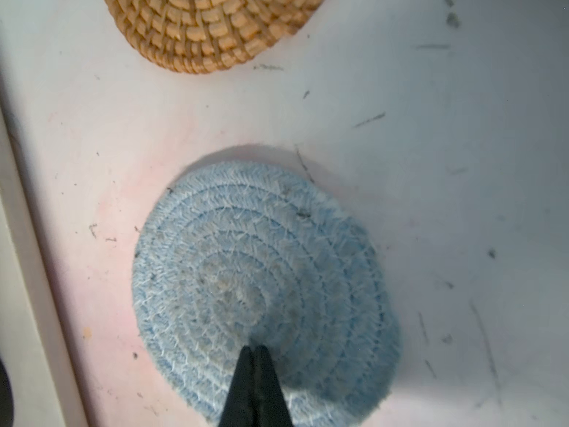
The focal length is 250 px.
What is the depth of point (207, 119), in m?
0.10
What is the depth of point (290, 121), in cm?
9.0
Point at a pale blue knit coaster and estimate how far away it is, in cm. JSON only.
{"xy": [256, 267], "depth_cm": 9.4}
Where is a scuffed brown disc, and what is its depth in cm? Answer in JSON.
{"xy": [198, 30], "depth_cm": 9.2}
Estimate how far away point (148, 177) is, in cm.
11.1
